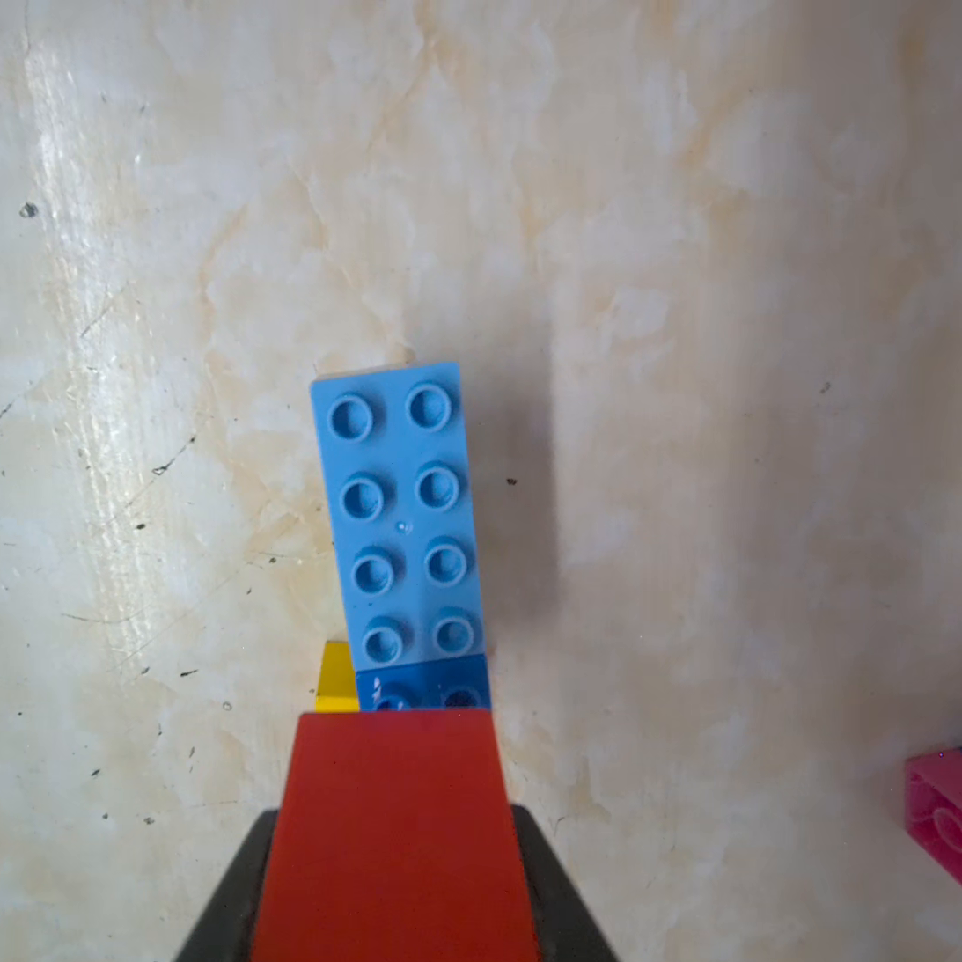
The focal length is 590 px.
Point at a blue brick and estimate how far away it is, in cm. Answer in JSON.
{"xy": [392, 415], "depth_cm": 12.5}
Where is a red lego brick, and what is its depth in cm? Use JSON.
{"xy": [392, 955], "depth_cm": 6.4}
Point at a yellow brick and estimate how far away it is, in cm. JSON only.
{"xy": [333, 679], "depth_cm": 18.1}
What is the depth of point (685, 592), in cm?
20.0
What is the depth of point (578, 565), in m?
0.196
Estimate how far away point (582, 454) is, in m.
0.187
